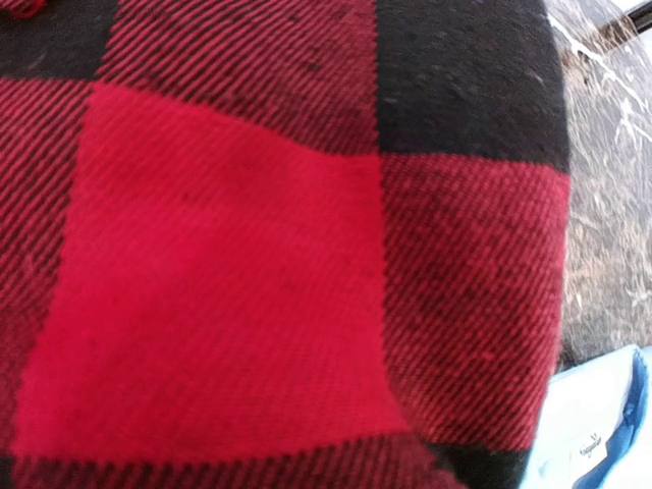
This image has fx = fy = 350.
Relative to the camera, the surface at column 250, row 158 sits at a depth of 2.2 in.
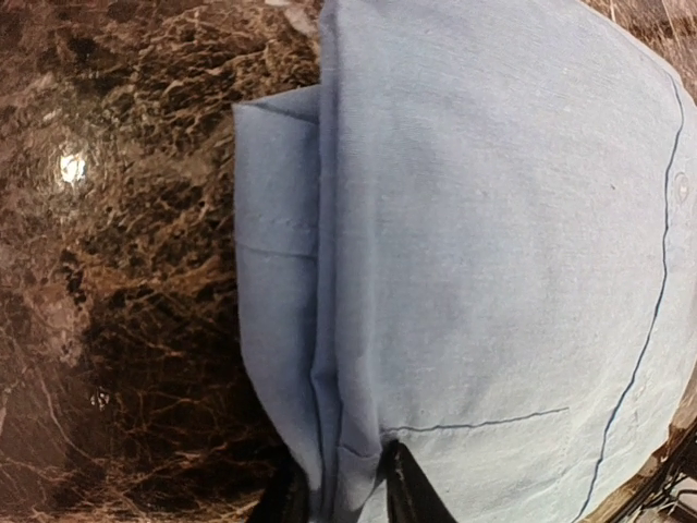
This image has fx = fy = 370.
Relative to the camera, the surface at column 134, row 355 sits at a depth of 2.9 in.
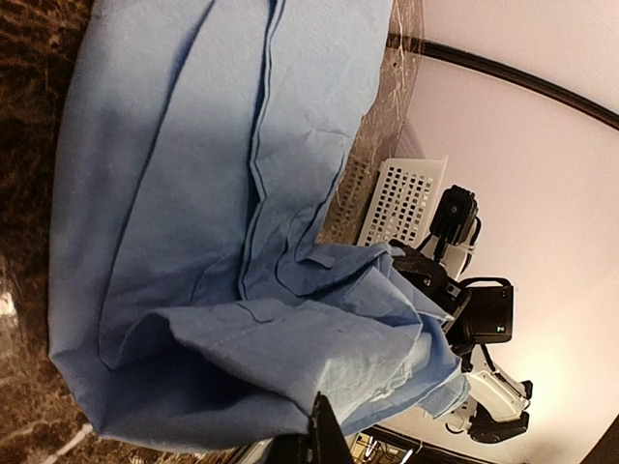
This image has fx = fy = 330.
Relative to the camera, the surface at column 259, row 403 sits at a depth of 3.2 in.
